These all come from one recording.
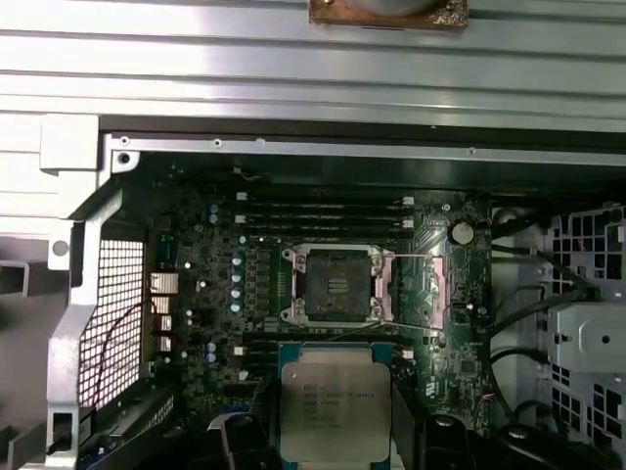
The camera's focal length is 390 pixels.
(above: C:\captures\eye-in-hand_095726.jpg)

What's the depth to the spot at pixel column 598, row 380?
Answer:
~12.1 inches
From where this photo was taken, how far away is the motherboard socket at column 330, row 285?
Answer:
~14.0 inches
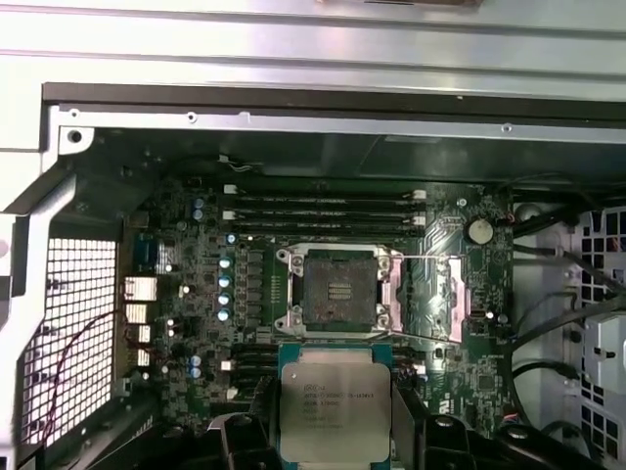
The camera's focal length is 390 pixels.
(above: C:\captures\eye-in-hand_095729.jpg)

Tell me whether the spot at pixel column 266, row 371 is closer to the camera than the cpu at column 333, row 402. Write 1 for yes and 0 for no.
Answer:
0
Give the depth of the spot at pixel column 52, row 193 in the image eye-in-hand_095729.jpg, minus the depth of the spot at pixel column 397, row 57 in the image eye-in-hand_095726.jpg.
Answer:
-8.2 inches
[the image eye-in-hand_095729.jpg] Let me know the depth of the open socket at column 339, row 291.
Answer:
~12.3 inches
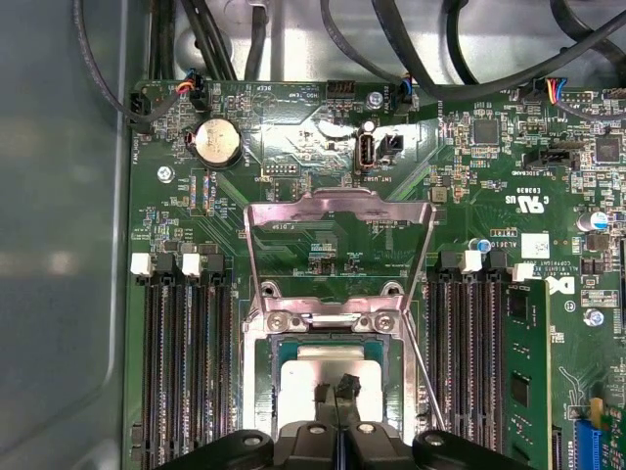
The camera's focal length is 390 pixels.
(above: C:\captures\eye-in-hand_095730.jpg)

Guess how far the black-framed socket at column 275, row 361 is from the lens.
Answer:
~6.7 inches
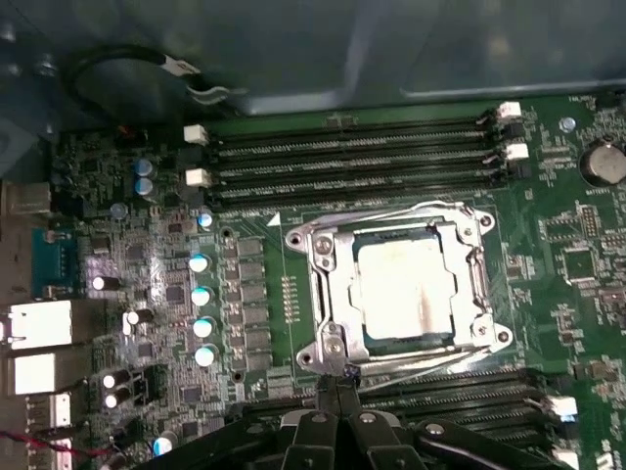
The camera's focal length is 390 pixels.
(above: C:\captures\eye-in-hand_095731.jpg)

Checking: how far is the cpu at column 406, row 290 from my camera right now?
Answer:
~7.0 inches
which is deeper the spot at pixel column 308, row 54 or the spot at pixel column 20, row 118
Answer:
The spot at pixel column 308, row 54
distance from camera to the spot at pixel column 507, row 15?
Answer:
~5.5 inches
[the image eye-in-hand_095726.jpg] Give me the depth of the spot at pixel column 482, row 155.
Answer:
~8.3 inches
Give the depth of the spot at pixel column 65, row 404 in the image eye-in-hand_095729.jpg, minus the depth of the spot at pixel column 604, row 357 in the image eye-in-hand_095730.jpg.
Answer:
1.4 inches
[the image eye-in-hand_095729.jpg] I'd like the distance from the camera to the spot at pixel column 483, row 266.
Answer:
~12.5 inches
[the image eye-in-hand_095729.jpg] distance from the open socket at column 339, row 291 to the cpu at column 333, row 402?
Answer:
~6.5 inches
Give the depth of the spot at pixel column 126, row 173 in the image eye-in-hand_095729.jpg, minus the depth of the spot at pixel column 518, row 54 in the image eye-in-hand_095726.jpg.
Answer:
-6.2 inches
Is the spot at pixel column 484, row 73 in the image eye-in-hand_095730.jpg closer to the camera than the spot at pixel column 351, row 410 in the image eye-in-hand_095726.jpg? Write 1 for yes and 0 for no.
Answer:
0
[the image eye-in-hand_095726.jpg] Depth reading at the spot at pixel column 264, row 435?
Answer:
~4.0 inches
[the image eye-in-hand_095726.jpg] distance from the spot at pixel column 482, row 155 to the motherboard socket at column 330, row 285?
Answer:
~7.3 inches
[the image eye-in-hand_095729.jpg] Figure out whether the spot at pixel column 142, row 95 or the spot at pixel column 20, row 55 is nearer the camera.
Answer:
The spot at pixel column 142, row 95
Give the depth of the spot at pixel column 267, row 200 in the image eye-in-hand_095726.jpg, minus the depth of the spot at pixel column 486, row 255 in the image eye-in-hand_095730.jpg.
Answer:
7.6 inches
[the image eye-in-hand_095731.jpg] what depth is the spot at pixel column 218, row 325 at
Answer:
~7.1 inches
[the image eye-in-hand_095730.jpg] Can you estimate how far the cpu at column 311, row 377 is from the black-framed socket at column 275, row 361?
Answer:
~0.7 inches
